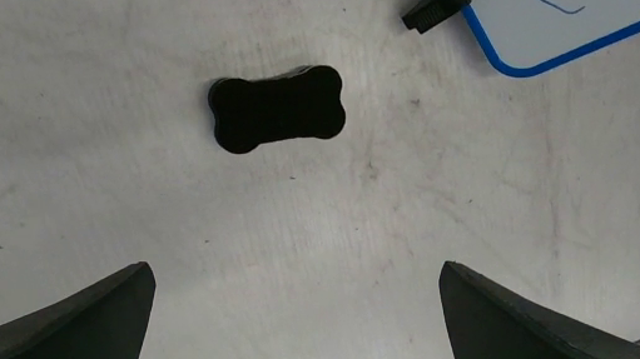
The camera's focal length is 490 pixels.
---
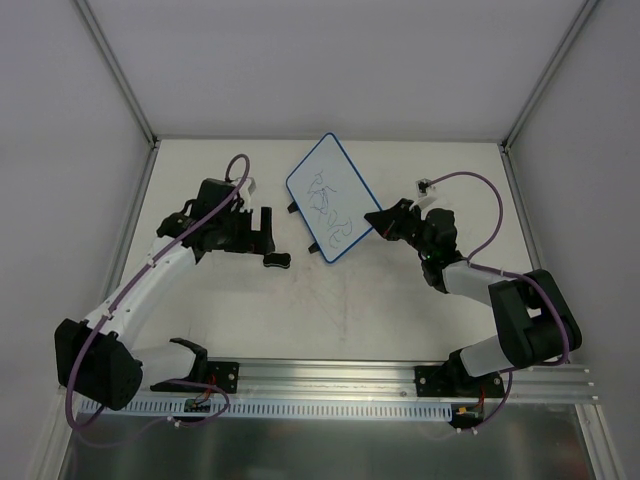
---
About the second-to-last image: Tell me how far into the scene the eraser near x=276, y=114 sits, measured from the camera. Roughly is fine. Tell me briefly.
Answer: 26 cm.
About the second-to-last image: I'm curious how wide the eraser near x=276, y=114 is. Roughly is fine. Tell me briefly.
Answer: My estimate is 3 cm.
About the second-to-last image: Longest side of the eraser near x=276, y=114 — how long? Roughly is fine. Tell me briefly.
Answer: About 7 cm.
